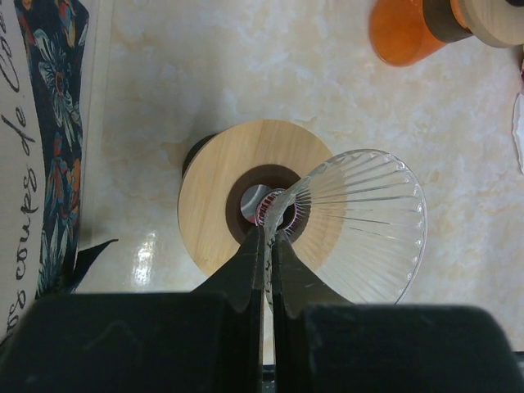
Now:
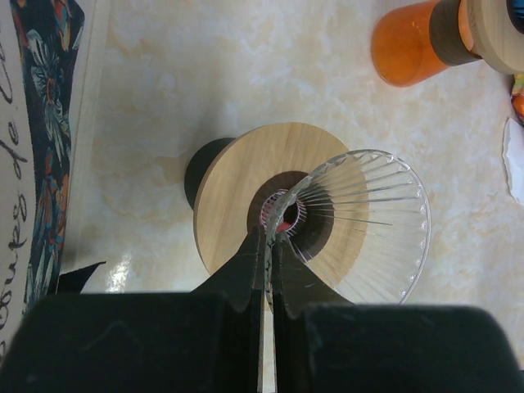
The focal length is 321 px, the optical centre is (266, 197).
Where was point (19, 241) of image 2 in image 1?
[31, 208]
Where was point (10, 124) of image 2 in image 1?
[17, 109]
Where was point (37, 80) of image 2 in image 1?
[45, 74]
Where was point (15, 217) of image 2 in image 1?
[25, 186]
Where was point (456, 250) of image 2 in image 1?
[463, 229]
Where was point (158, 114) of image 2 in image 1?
[161, 102]
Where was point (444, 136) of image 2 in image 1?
[448, 115]
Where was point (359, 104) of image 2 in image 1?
[357, 86]
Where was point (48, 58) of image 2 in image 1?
[55, 54]
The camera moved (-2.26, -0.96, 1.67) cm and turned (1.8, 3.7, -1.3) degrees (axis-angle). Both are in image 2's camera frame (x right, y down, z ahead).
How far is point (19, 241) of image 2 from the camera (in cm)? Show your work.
Match in image 1: (31, 208)
Lens distortion: small
Corrected for the turn = (31, 208) rotated by (-1.8, -3.7, 1.3) degrees = (-3, 213)
Disparity in y = 213 - 241 = -28 px
Pixels from centre = 213 - 197 = 16 px
Depth = (focal length * move down - pixels from centre * move ahead) / disparity = (321 * (-0.96) - 16 * 1.67) / (-28) = (-308.16 - 26.72) / (-28) = -334.88 / (-28) = 12.0 cm
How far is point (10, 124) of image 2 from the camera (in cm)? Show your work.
Match in image 1: (17, 109)
Lens distortion: small
Corrected for the turn = (17, 109) rotated by (-1.8, -3.7, 1.3) degrees = (-14, 109)
Disparity in x = -14 - 10 = -24 px
Pixels from centre = -14 - 266 = -280 px
Depth = (focal length * move right - pixels from centre * move ahead) / disparity = (321 * (-2.26) - (-280) * 1.67) / (-24) = (-725.46 - (-467.6)) / (-24) = -257.86 / (-24) = 10.7 cm
